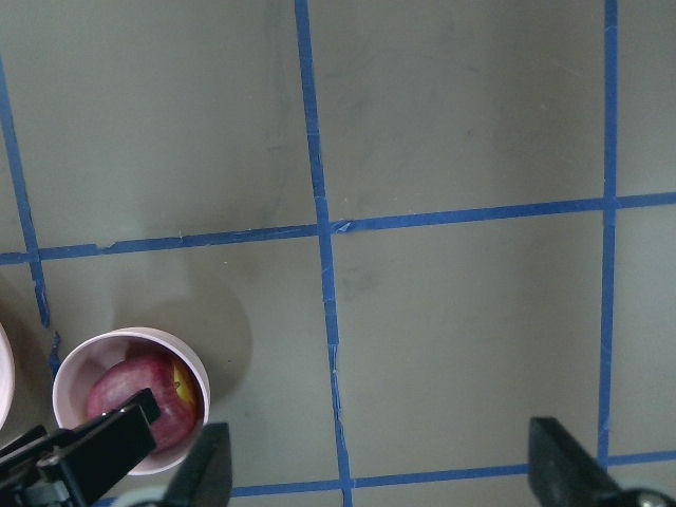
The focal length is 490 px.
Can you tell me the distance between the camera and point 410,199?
1.302ft

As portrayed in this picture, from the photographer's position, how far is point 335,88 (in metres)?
0.380

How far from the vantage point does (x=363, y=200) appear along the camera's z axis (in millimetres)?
397

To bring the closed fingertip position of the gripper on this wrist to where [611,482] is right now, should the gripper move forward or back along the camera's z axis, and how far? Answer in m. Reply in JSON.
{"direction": "back", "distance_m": 0.048}

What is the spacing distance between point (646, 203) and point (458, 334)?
0.186 m

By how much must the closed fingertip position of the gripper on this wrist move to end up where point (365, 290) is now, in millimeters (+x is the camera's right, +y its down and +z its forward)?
(10, -28, 251)

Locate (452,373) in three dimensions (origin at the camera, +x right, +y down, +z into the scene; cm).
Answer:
(9.8, 10.3, 42.6)

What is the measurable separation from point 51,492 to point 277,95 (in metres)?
0.293

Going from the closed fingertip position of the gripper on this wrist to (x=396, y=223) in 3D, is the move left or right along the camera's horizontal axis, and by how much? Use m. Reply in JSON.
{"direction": "right", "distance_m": 0.034}

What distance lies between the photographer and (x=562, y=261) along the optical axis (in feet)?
1.337

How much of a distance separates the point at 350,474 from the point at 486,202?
0.889 ft

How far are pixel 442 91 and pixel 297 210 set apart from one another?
0.147 meters

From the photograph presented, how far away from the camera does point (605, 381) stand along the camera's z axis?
0.429 m

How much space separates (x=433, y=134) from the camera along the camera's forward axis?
0.387m

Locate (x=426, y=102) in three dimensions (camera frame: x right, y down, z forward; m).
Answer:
(0.068, -0.119, 0.382)

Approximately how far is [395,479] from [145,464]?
0.217 m

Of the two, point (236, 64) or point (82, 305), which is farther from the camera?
point (82, 305)

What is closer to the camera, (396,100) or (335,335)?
(396,100)

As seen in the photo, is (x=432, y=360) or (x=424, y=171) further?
(x=432, y=360)

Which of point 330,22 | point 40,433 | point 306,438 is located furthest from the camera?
point 306,438

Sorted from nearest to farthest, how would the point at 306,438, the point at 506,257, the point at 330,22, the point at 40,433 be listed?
the point at 40,433 → the point at 330,22 → the point at 506,257 → the point at 306,438

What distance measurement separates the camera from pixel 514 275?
40.9 cm

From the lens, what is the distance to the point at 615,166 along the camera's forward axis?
0.392 metres

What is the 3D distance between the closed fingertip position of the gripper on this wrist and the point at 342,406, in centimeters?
28.3

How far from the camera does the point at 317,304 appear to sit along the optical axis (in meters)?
0.414

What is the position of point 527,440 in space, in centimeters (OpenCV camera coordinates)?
(17.0, 16.8, 44.3)

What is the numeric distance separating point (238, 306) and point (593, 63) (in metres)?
0.342
